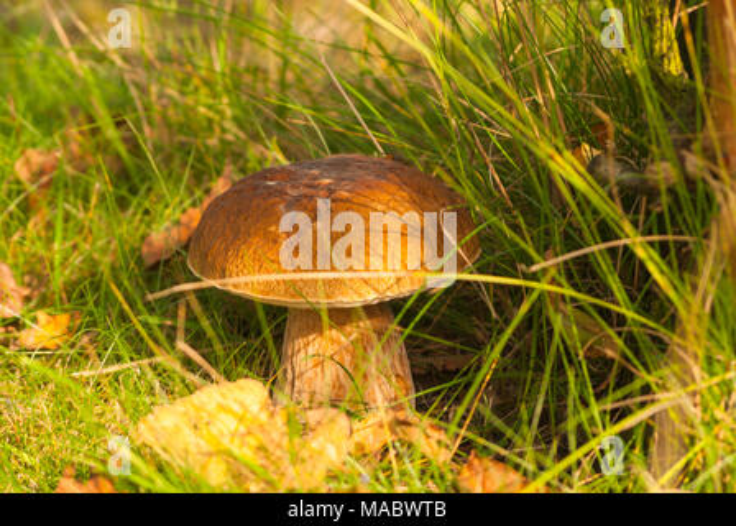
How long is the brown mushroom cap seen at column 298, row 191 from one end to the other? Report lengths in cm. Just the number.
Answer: 11.4
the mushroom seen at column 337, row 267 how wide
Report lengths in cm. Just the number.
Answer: 11.2
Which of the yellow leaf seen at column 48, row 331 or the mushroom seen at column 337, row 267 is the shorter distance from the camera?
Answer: mushroom
